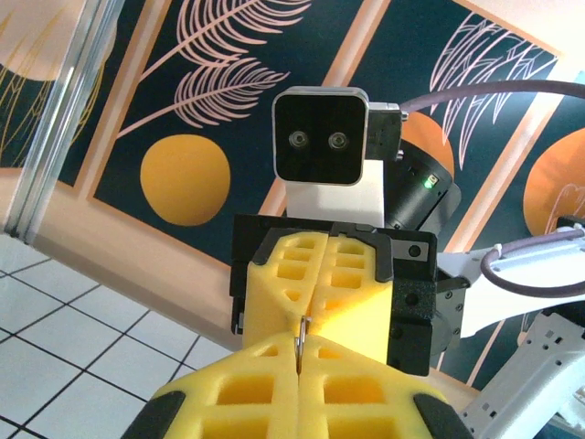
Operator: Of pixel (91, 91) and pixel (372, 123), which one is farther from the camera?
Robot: pixel (91, 91)
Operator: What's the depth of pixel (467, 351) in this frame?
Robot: ~729 millimeters
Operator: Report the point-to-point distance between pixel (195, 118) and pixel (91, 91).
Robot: ~203 millimeters
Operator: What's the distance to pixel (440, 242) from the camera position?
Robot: ~694 millimeters
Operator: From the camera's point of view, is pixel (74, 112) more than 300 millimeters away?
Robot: yes
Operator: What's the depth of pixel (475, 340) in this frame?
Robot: ~724 millimeters
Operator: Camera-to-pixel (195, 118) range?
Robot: ~678 millimeters
